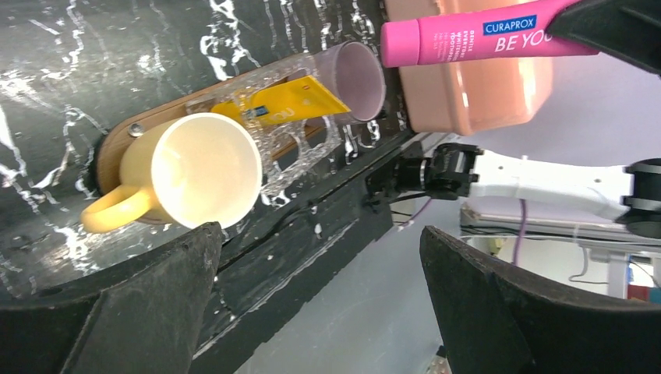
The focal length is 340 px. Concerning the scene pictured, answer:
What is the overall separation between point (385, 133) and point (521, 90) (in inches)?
8.77

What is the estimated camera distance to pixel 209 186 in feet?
0.928

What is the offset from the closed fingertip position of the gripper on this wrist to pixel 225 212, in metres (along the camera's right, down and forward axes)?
(-0.070, -0.001, 0.099)

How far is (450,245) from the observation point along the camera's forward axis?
116mm

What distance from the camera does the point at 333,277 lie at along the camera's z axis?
518 millimetres

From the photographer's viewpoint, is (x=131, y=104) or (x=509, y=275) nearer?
(x=509, y=275)

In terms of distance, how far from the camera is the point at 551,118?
68.6 centimetres

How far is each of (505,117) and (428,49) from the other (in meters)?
0.400

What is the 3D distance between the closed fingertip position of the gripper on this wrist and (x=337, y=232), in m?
0.380

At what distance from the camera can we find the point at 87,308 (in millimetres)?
65

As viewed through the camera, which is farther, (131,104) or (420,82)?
(420,82)

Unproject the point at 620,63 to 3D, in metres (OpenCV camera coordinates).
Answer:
(0.519, -0.223, 0.584)

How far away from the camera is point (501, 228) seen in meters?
0.850

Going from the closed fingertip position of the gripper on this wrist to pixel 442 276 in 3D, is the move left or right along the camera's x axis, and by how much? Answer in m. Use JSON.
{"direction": "right", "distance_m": 0.045}

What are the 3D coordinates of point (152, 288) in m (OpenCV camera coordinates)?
(-0.046, 0.026, 0.090)

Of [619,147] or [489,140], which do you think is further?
[489,140]

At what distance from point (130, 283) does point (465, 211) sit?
90.0 cm

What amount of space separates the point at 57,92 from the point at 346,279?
0.434 meters

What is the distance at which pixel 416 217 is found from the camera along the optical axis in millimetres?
701

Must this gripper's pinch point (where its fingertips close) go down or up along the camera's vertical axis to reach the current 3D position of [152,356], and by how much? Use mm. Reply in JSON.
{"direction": "down", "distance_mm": 27}

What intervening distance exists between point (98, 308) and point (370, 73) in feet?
1.249

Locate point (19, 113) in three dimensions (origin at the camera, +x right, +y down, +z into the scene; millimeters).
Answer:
(-230, -58, 252)

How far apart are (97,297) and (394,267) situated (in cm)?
62.0

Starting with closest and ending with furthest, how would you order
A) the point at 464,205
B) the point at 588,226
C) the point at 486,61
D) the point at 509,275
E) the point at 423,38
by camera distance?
1. the point at 509,275
2. the point at 423,38
3. the point at 486,61
4. the point at 588,226
5. the point at 464,205

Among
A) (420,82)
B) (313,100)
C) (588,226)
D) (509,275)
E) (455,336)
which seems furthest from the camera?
(588,226)

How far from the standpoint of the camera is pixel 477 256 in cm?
10.4

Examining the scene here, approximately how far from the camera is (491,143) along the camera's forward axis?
78.7 cm
